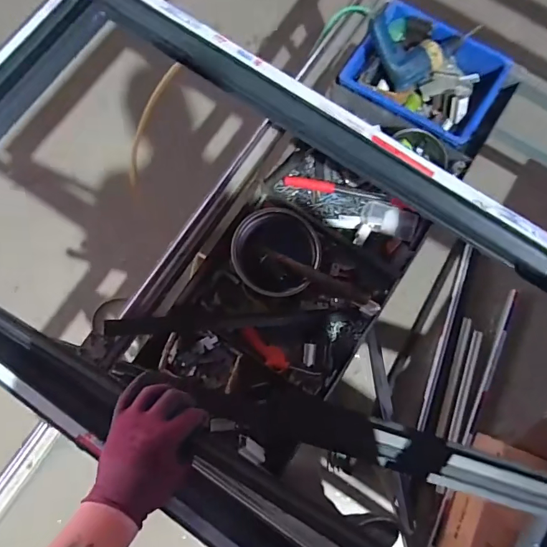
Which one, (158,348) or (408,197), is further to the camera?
(158,348)

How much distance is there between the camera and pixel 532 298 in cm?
147.0

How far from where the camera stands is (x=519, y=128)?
1.924 meters

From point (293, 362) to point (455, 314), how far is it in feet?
2.784

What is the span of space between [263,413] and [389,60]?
2.926ft

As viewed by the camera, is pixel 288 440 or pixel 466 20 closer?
pixel 288 440

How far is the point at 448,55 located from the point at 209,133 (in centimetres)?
97.7

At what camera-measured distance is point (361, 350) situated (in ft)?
4.972

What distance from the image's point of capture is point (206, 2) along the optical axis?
172.9 centimetres

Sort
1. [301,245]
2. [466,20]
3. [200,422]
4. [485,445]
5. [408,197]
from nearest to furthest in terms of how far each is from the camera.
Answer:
[200,422] < [408,197] < [301,245] < [485,445] < [466,20]

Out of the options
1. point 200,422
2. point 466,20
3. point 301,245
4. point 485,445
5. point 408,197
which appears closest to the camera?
point 200,422

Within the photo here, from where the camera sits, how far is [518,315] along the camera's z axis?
1518mm

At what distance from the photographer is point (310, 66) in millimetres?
945

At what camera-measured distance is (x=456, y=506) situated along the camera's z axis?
132.8cm

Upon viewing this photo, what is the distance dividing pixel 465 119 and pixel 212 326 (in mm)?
833

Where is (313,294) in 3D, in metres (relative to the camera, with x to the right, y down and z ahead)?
(0.102, 0.055, 1.044)

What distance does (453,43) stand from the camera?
1050mm

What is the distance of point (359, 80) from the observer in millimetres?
1076

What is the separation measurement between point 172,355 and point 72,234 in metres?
1.156

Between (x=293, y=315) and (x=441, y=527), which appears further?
(x=441, y=527)

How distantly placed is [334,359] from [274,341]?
0.160 m

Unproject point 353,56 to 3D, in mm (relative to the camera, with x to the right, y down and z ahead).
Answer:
(208, -561, 1092)

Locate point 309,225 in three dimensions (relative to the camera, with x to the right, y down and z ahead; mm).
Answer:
(90, -116, 1020)
